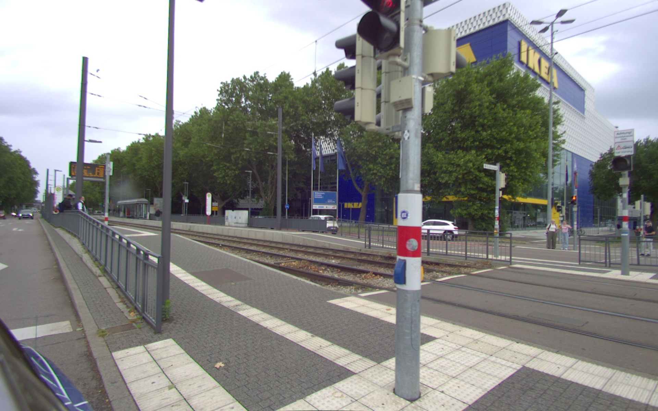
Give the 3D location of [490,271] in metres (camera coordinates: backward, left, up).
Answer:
(-9.07, -4.42, -1.73)

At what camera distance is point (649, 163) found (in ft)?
112

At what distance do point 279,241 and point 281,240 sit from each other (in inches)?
6.8

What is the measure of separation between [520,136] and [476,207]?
6787 millimetres

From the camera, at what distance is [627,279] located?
26.8 ft

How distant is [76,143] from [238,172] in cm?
2898

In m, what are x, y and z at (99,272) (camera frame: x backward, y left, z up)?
(-7.37, 4.83, -1.42)

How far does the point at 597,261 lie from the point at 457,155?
2357 cm

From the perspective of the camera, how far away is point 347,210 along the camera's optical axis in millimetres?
72181

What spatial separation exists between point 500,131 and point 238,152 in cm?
3019

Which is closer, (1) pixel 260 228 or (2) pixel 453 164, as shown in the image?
(1) pixel 260 228

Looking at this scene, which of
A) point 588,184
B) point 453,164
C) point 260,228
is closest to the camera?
point 260,228

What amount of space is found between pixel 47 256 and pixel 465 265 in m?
13.3

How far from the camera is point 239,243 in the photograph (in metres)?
20.0

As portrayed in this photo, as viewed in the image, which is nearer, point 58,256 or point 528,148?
point 58,256

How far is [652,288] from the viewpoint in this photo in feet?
23.2

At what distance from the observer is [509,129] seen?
93.1ft

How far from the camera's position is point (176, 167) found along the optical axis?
2342 inches

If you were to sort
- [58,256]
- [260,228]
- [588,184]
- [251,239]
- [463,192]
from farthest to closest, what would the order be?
[588,184] > [463,192] > [260,228] > [251,239] > [58,256]

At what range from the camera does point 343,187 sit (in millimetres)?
73476

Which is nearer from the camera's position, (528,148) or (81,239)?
(81,239)

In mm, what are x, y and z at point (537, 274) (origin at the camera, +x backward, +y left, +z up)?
(-8948, -5587, -1774)

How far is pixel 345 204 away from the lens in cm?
7258
